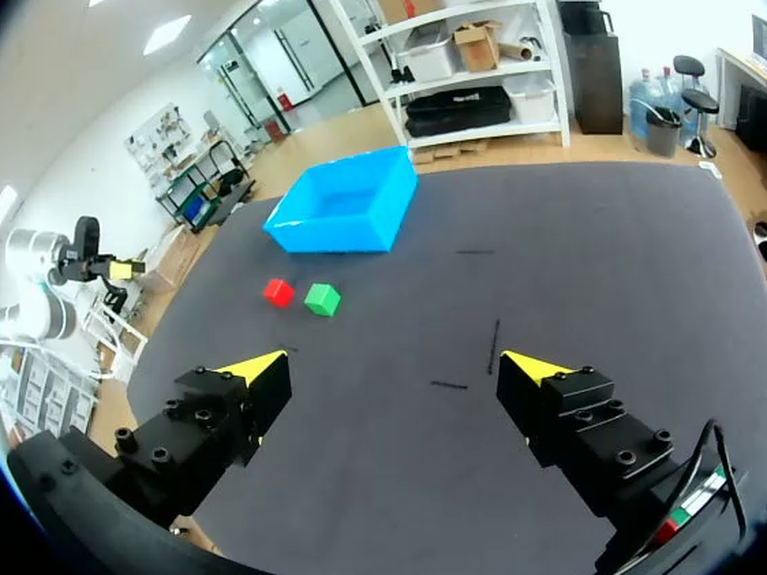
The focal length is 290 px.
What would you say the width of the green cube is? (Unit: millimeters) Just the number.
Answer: 45
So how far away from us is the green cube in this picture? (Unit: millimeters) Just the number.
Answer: 351
